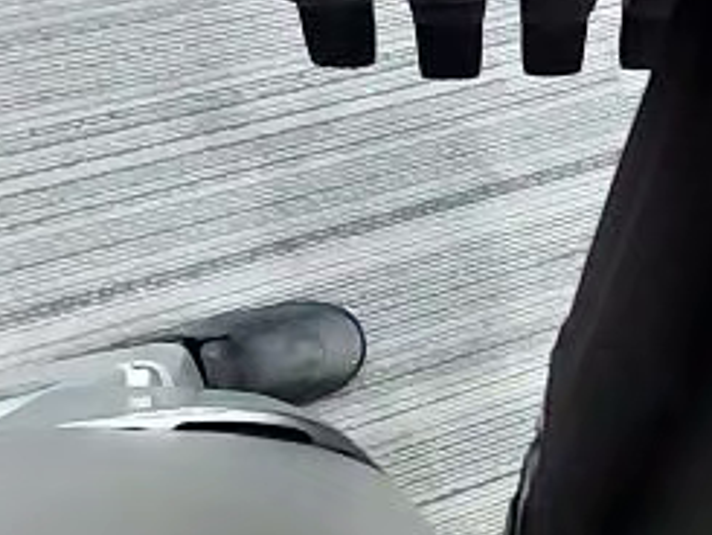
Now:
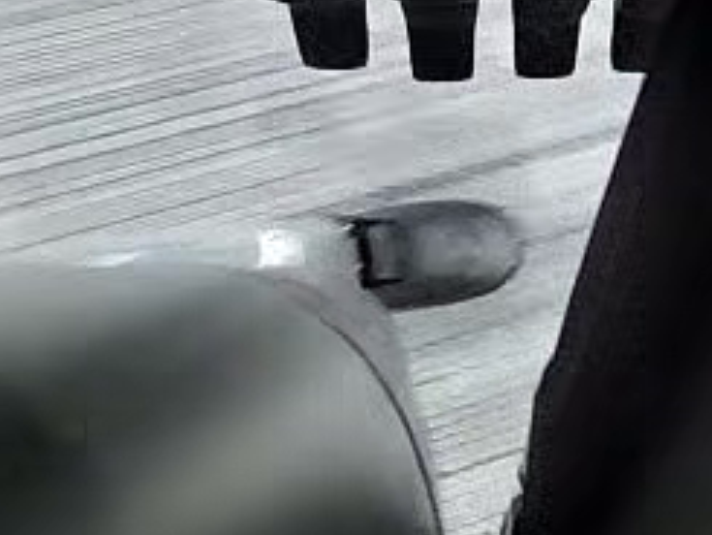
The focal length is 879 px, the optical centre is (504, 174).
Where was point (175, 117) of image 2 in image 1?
[184, 137]
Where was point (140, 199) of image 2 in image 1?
[151, 217]
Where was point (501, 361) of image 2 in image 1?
[505, 382]
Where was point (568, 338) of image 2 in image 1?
on the gripper
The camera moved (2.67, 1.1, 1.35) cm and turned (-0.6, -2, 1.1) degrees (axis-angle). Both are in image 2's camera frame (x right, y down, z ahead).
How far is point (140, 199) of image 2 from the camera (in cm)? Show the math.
In image 1: (151, 217)
Lens distortion: small
With the camera's turn undone = (151, 217) rotated by (0.6, 2, -1.1) degrees = (187, 214)
Shift in x = 187 - 140 = 47 px
Pixels from centre = 187 - 504 = -317 px
Depth = (focal length * move right - pixels from centre * move ahead) / shift = (879 * 2.67 - (-317) * 1.35) / 47 = (2346.93 - (-427.95)) / 47 = 2774.88 / 47 = 59.0 cm
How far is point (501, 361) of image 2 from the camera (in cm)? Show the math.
In image 1: (505, 382)
Lens distortion: small
With the camera's turn undone = (505, 382) rotated by (0.6, 2, -1.1) degrees = (540, 372)
Shift in x = 540 - 501 = 39 px
Pixels from centre = 540 - 504 = 36 px
Depth = (focal length * move right - pixels from centre * move ahead) / shift = (879 * 2.67 - 36 * 1.35) / 39 = (2346.93 - 48.6) / 39 = 2298.33 / 39 = 58.9 cm
